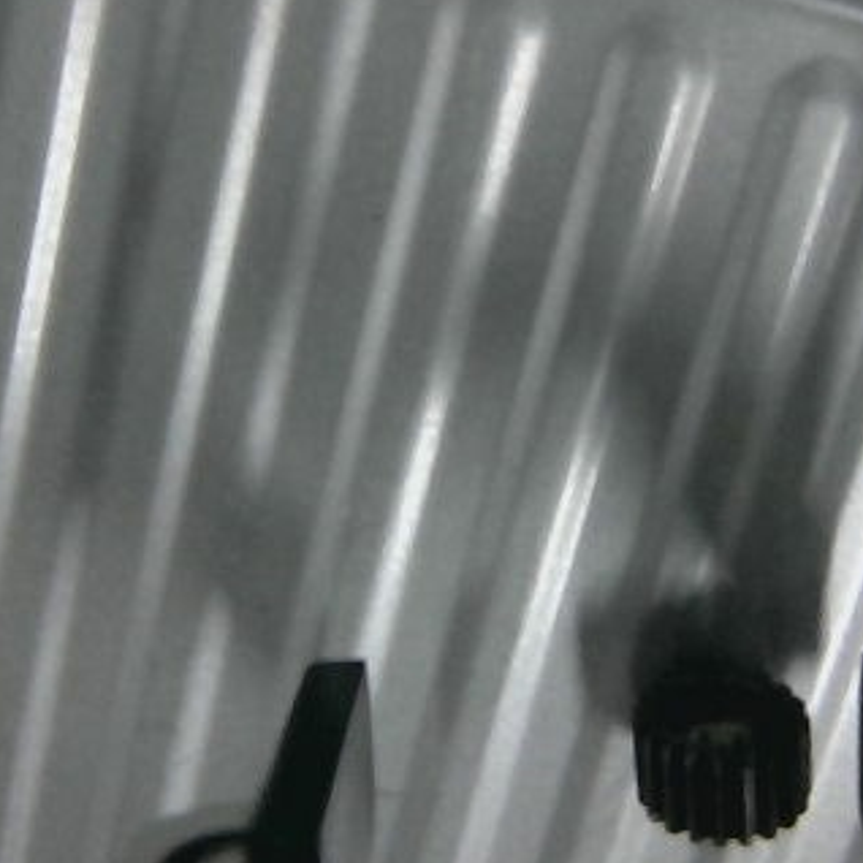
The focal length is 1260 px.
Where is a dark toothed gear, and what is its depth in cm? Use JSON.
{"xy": [720, 734], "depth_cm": 15.0}
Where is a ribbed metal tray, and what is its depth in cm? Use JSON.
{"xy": [310, 156], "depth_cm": 14.9}
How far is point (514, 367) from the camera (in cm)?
15.5
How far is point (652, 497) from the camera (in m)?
0.160
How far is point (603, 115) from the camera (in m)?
0.149
